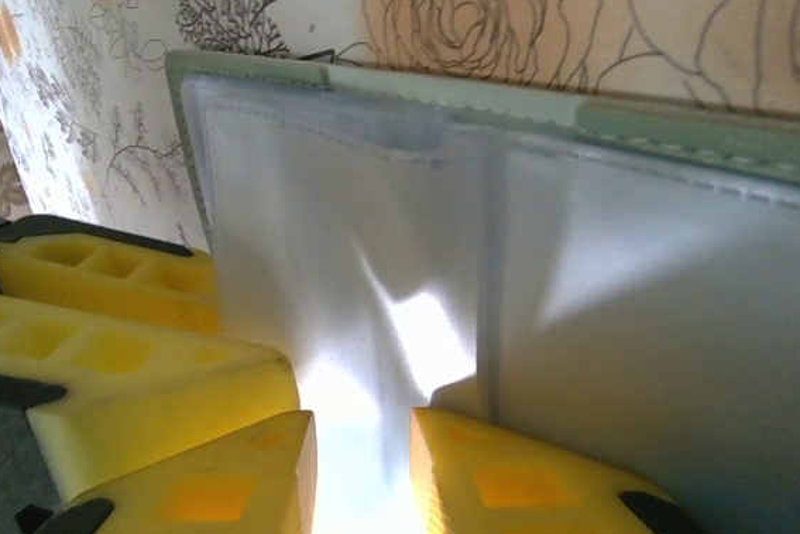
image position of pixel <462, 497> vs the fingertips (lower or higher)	lower
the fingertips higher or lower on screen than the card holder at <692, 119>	lower
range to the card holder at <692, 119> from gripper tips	2.7 in
